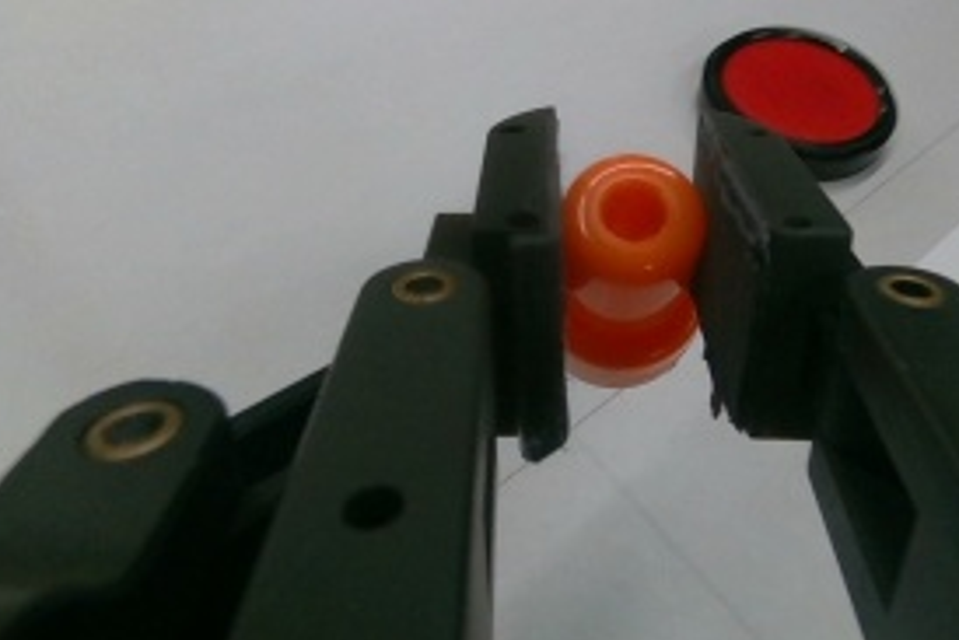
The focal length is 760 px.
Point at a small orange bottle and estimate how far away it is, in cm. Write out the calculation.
Pixel: (631, 204)
Endpoints: (635, 155), (635, 382)
Apparent size = 382 - 155 = 227 px
Actual size ≈ 3.4 cm
Depth = focal length × actual size / apparent size = 760 × 3.4 / 227 = 11.4 cm
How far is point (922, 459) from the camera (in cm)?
6.2
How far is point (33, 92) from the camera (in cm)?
24.8
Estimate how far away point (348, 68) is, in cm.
27.0
